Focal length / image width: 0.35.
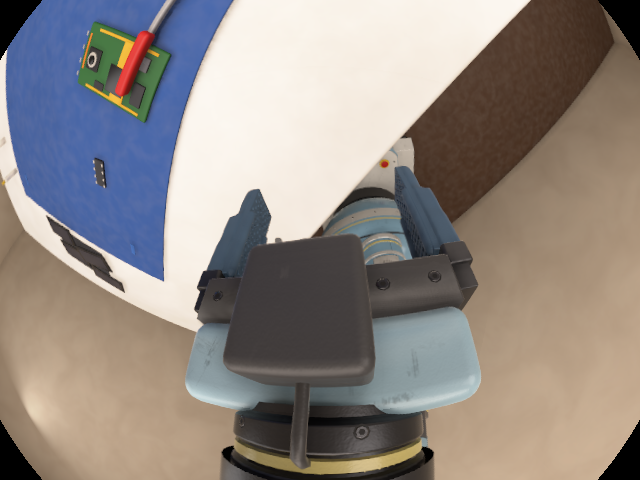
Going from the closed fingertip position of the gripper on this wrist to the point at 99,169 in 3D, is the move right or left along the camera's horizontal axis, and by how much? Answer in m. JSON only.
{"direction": "left", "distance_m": 0.574}

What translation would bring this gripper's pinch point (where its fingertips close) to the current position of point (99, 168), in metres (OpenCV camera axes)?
(-0.572, -0.150, 0.188)

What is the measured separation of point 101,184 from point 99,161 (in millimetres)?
78

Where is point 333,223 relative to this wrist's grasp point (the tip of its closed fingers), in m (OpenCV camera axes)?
(0.048, -0.032, 0.724)

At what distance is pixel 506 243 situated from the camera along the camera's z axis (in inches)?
39.59

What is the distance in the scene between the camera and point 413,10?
0.180m

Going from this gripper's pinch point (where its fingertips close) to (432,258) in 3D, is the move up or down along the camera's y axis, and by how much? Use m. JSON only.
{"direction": "down", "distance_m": 0.040}

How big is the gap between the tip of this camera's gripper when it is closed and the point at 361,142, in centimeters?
25.7

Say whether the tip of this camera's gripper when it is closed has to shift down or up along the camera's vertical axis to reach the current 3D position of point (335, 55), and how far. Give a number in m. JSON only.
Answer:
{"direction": "up", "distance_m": 0.245}

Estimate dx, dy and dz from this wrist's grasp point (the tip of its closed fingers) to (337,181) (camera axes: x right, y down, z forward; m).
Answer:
(0.028, -0.080, 0.266)

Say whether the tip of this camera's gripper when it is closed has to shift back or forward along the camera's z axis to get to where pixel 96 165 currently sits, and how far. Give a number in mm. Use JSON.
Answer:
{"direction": "forward", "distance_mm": 181}

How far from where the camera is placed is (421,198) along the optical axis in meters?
0.107

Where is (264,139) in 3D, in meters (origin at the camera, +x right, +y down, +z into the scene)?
(-0.099, -0.179, 0.358)

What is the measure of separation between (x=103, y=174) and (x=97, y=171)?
2.6 centimetres

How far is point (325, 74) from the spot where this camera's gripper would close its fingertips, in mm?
253

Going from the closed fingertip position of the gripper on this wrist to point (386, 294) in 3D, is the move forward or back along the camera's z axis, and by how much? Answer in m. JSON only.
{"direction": "back", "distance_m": 0.089}

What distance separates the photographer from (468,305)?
3.614 ft

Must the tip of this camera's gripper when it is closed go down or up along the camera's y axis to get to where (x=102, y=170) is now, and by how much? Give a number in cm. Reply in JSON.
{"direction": "up", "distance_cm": 14.4}

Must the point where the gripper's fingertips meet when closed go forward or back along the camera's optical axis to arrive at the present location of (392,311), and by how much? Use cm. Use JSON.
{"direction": "back", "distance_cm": 9.4}
